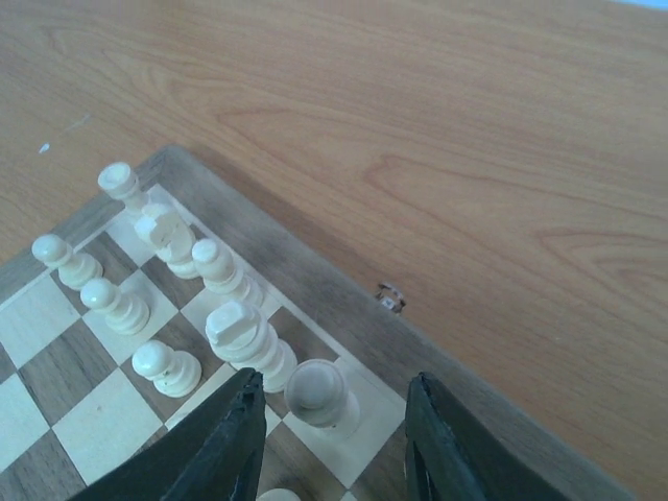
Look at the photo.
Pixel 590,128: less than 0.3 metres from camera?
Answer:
yep
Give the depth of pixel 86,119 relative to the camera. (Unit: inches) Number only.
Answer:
10.7
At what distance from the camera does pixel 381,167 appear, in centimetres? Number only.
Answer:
22.2
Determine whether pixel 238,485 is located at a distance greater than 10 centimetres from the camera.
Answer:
nope
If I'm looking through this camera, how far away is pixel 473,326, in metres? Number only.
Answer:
0.173
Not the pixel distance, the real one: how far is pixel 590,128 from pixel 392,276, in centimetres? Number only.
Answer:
13.9
